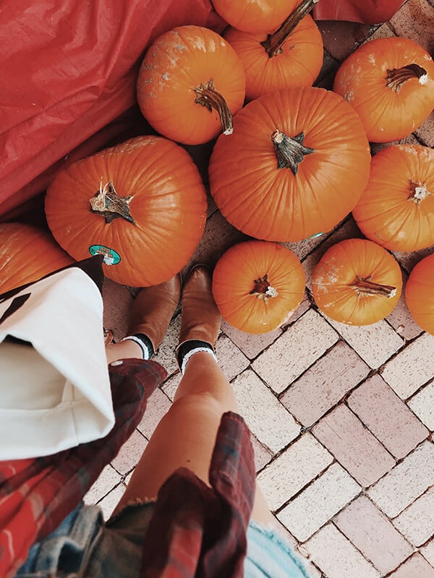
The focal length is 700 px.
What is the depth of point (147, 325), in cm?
157.7
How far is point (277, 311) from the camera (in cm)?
152.0
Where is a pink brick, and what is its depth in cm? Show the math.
Pixel: (325, 384)
Opposite edges: (292, 414), (356, 354)
Size in pixels = sqrt((356 - 292)^2 + (414 - 354)^2) = 88 px
Physical size: about 21.1 cm
Distance = focal length * physical size / size in pixels = 700 * 21.1 / 88 = 167.8 cm
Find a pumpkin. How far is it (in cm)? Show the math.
Pixel: (130, 209)
Opposite edges: (46, 211), (205, 208)
Size in pixels = sqrt((205 - 46)^2 + (211 - 208)^2) = 159 px
Physical size: about 31.3 cm
Distance = focal length * physical size / size in pixels = 700 * 31.3 / 159 = 137.8 cm
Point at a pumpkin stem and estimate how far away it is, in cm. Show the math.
Pixel: (215, 103)
Opposite edges: (201, 84), (232, 130)
Size in pixels = sqrt((232 - 201)^2 + (130 - 84)^2) = 55 px
Physical size: about 10.5 cm
Distance = focal length * physical size / size in pixels = 700 * 10.5 / 55 = 133.6 cm
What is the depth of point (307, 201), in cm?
135.0
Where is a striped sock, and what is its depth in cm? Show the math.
Pixel: (192, 350)
Opposite edges: (176, 358), (209, 344)
Size in pixels = sqrt((209 - 176)^2 + (358 - 344)^2) = 36 px
Physical size: about 7.9 cm
Distance = focal length * physical size / size in pixels = 700 * 7.9 / 36 = 153.6 cm
